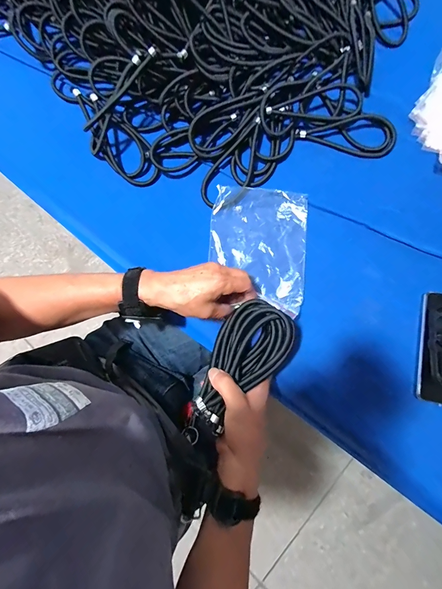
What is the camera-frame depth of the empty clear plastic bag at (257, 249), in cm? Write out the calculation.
Edges: (291, 193), (292, 319)
True size across the line of sight ≈ 20.2 cm
Size in the image = √((292 - 291)² + (319 - 193)²) = 126 px
Focal length ≈ 280 px
Depth = focal length · true size / size in the image = 280 · 20.2 / 126 = 44.9 cm
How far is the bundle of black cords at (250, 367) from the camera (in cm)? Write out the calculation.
Edges: (282, 311), (193, 411)
True size across the line of sight ≈ 17.8 cm
Size in the image = √((282 - 193)² + (411 - 311)²) = 134 px
Depth = focal length · true size / size in the image = 280 · 17.8 / 134 = 37.2 cm
